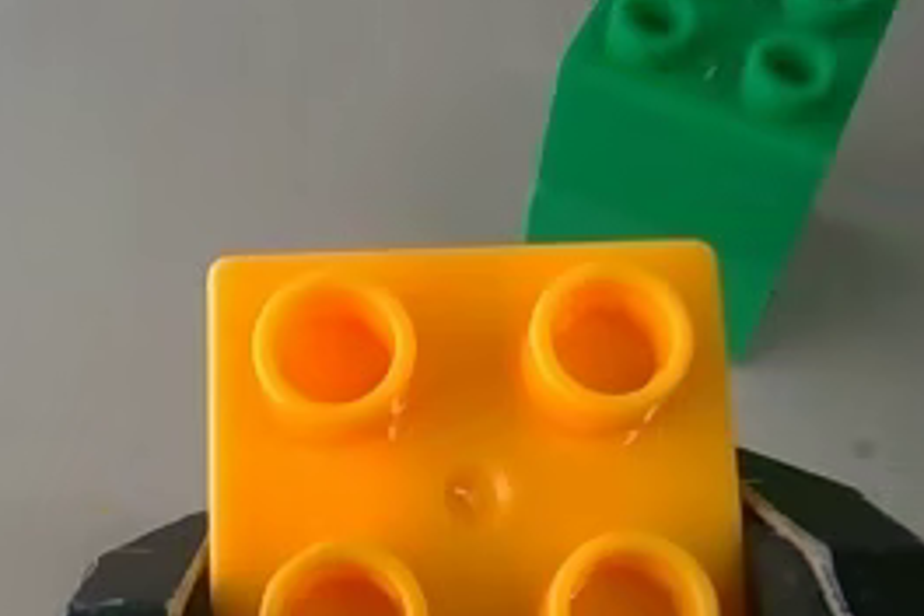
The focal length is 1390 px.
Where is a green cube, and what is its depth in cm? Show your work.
Location: (719, 64)
Endpoints: (565, 56), (823, 166)
Size in the image = √((823 - 565)² + (166 - 56)²) = 280 px
True size ≈ 3.1 cm
Depth = focal length · true size / size in the image = 1390 · 3.1 / 280 = 15.4 cm
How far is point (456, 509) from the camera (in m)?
0.087
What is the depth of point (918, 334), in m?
0.174
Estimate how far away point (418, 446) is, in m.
0.088
